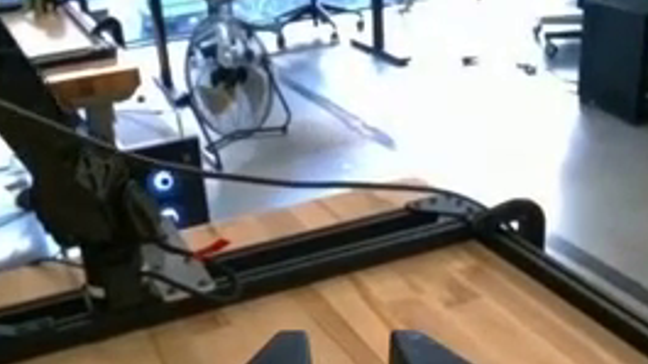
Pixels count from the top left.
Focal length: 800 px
<question>From the camera, how far is the surface at (639, 18)? Tell me briefly.</question>
<answer>The surface at (639, 18) has a depth from the camera of 3.40 m.</answer>
<question>From the camera, how far is the surface at (319, 333)? Tell me briefly.</question>
<answer>The surface at (319, 333) has a depth from the camera of 0.69 m.</answer>
<question>From the camera, how far is the surface at (627, 118)? Tell me briefly.</question>
<answer>The surface at (627, 118) has a depth from the camera of 3.56 m.</answer>
<question>From the camera, how far is the surface at (475, 240)? Tell me briefly.</question>
<answer>The surface at (475, 240) has a depth from the camera of 0.83 m.</answer>
<question>From the camera, how far is the surface at (470, 18)? Tell me briefly.</question>
<answer>The surface at (470, 18) has a depth from the camera of 5.09 m.</answer>
<question>From the camera, how far is the surface at (289, 167)? Tell me briefly.</question>
<answer>The surface at (289, 167) has a depth from the camera of 3.33 m.</answer>
